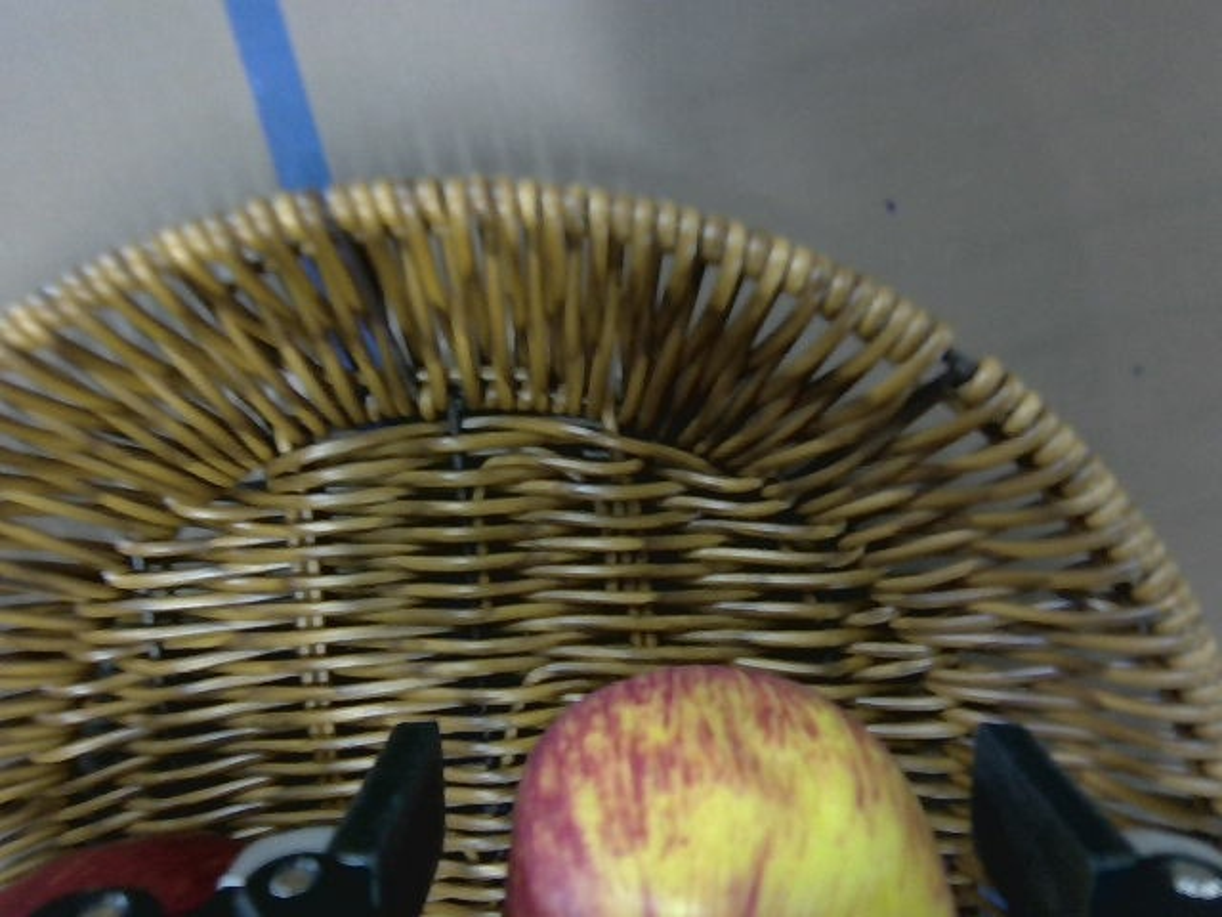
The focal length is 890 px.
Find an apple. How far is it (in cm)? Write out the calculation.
Location: (697, 791)
Endpoints: (520, 790), (911, 790)
Size in the image = 911 - 520 = 391 px
Physical size ≈ 5.1 cm
Depth = focal length * physical size / size in the image = 890 * 5.1 / 391 = 11.6 cm
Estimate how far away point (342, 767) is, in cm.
18.4
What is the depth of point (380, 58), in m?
0.16
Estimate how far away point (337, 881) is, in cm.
10.2
